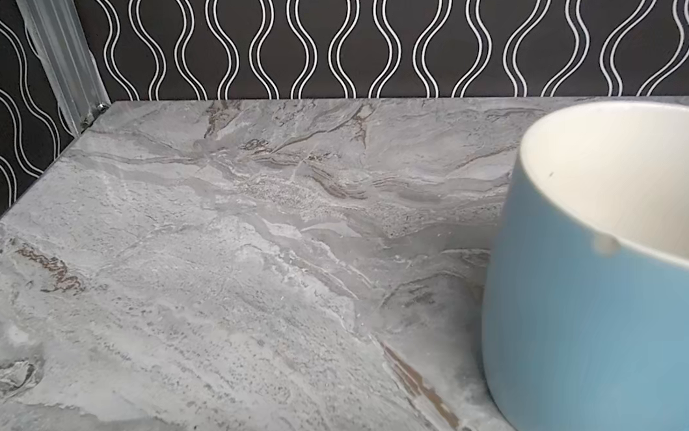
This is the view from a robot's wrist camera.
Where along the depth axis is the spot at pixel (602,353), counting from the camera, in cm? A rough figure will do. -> Somewhere near 14 cm.
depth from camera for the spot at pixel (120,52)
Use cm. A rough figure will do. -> Maybe 46 cm.
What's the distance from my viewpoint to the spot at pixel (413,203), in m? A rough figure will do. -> I'd say 0.31 m.
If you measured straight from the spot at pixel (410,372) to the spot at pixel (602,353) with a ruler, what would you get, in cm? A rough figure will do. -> approx 9 cm
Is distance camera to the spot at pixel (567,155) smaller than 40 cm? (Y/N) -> Y.
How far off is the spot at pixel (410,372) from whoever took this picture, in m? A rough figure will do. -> That's 0.20 m.
